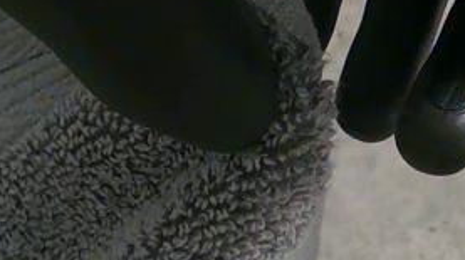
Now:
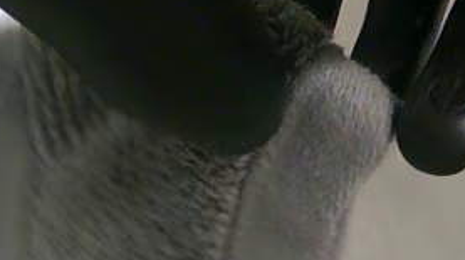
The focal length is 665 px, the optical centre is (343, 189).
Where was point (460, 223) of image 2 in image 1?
out of view
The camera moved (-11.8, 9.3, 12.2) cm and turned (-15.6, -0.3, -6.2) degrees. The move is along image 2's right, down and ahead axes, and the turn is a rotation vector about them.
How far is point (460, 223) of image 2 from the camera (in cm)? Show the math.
In image 1: out of view, so can't triangulate
Depth ≈ 62.6 cm
